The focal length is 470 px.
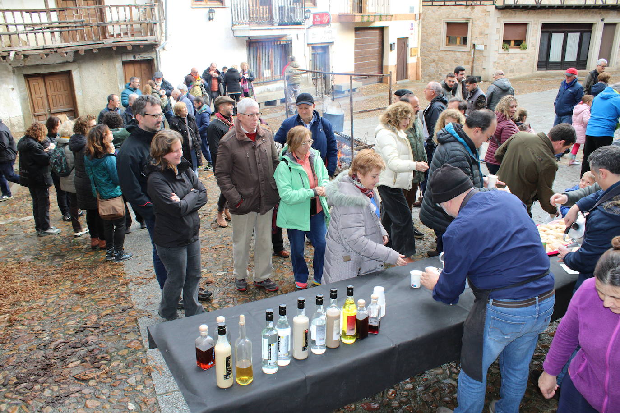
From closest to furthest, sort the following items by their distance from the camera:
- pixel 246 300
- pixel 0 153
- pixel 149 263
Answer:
pixel 246 300 < pixel 149 263 < pixel 0 153

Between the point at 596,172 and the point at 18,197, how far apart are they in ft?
31.7

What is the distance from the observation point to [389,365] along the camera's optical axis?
9.59 ft

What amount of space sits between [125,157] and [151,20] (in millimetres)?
14337

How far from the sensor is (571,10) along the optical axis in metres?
25.8

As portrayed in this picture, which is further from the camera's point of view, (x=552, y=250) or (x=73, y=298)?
(x=73, y=298)

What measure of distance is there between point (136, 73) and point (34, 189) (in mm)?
11988

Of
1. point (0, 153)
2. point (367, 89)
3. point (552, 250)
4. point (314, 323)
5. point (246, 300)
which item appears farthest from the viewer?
point (367, 89)

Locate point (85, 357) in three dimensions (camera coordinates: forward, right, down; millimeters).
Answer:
(4234, -2027, 1360)

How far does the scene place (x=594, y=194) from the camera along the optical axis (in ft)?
13.7

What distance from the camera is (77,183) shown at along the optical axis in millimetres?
6121

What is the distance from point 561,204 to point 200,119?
7.34 metres

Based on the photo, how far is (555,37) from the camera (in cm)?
2648

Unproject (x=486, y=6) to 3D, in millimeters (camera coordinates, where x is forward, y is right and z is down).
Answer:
(24828, 9332, -10596)

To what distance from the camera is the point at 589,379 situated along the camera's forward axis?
2547 mm

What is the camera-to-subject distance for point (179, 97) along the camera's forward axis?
1145cm

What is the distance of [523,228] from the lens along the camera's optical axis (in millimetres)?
2799

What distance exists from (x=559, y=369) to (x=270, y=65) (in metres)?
20.4

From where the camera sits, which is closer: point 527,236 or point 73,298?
point 527,236

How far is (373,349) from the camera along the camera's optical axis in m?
2.86

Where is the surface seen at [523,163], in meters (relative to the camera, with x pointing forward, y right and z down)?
(5.08, 2.30, -0.46)

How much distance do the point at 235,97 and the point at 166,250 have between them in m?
13.3

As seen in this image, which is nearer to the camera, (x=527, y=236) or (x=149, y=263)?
(x=527, y=236)
